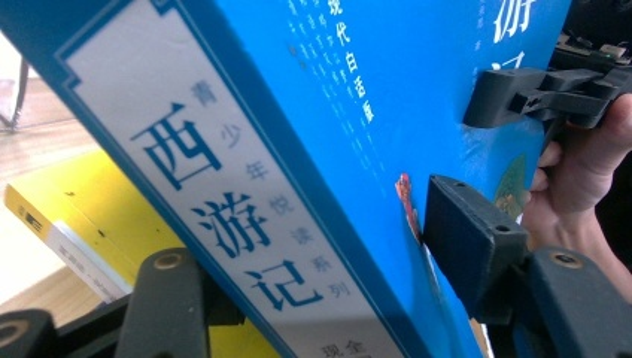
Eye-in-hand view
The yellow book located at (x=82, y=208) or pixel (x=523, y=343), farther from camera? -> the yellow book located at (x=82, y=208)
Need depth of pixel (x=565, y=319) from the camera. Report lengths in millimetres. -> 52 mm
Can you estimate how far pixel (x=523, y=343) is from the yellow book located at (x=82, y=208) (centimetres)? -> 14.7 cm
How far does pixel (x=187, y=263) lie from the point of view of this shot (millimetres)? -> 69 mm
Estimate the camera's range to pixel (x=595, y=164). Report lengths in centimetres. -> 17.9 cm
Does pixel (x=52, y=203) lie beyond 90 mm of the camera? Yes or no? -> yes
